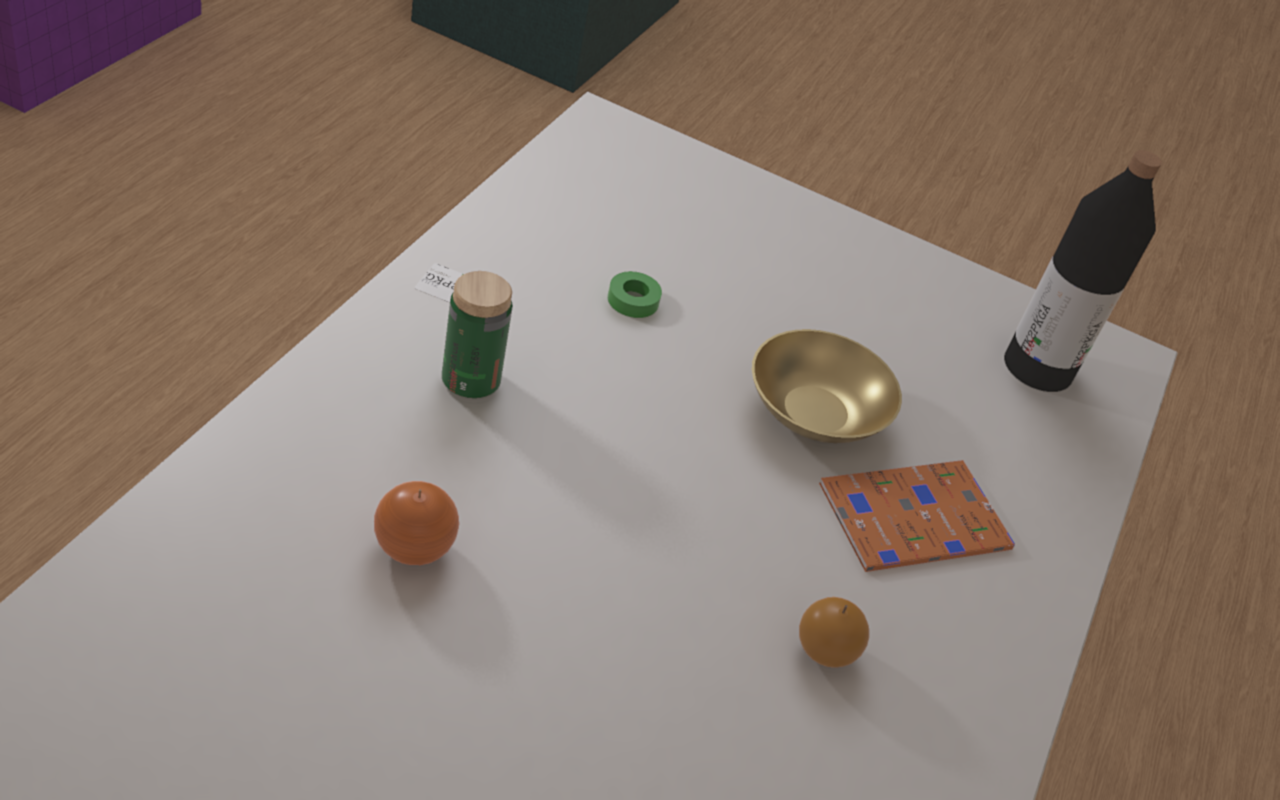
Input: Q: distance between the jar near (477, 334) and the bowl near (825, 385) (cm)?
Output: 43 centimeters.
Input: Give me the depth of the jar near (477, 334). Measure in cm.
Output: 141 centimeters.
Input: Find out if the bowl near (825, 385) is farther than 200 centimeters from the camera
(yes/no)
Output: No.
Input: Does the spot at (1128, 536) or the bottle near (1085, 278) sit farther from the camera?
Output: The spot at (1128, 536).
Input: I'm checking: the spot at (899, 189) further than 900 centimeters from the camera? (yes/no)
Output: No.
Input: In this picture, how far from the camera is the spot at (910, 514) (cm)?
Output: 147 centimeters.
